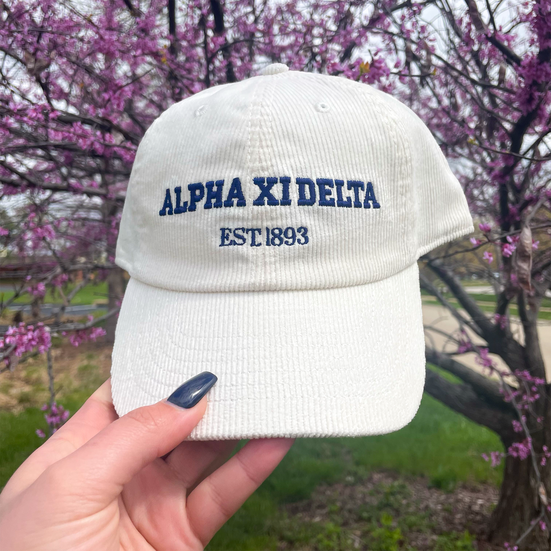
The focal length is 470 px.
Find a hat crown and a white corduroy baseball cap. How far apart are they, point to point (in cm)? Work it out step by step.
Hat crown: pixel (285, 187), depth ≈ 24.9 cm
White corduroy baseball cap: pixel (282, 256), depth ≈ 25.0 cm
Gap in the image plane ≈ 3.6 cm
Depth gap = 25.0 − 24.9 = 0.1 cm
Straight-line distance = √(gap in the image plane² + depth gap²) = √(3.6² + 0.1²) = 3.6 cm
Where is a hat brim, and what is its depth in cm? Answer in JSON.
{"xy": [278, 357], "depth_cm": 23.8}
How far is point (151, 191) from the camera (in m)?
0.276
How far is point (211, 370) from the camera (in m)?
0.242
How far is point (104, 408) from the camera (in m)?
0.314
